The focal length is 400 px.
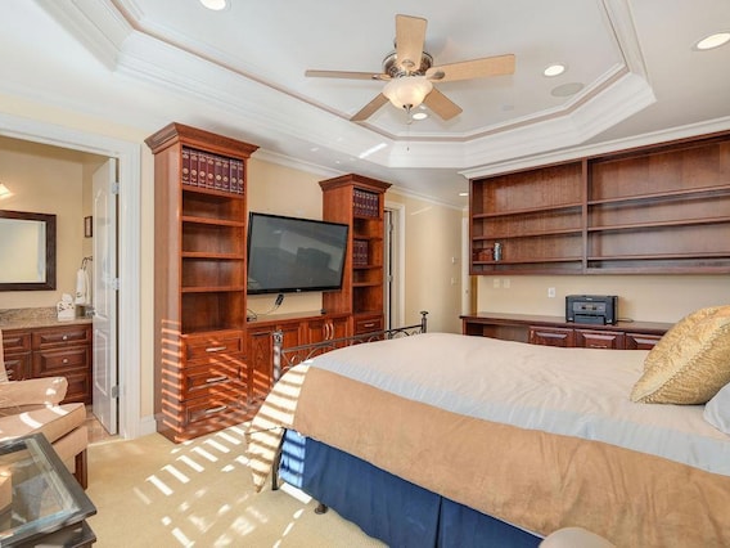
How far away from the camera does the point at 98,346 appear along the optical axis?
3.51m

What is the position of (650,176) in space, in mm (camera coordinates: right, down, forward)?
(2797, -949, 3863)

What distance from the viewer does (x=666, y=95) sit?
285 cm

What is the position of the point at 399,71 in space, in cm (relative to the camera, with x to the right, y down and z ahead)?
(21, -126, 248)

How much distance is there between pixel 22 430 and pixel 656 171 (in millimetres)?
5178

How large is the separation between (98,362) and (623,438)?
3874 mm

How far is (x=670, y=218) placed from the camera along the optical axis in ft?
12.3

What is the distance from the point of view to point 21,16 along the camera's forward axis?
197 cm

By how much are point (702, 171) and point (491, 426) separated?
3.68 meters

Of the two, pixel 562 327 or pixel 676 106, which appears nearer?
pixel 676 106

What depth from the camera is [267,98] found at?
3284 millimetres

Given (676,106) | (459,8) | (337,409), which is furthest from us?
(676,106)

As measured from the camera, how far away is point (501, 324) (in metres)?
4.44

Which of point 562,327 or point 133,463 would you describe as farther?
point 562,327

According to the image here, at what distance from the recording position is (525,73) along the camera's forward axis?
303 cm

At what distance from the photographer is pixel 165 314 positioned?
10.4ft

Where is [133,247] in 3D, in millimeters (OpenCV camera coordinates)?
(-1834, -209, 3181)

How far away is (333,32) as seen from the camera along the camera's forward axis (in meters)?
2.53

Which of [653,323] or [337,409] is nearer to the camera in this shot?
[337,409]

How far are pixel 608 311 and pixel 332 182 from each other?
312cm

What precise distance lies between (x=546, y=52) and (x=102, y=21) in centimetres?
274

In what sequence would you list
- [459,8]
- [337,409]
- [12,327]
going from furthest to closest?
[12,327], [459,8], [337,409]

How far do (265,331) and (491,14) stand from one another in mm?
2890
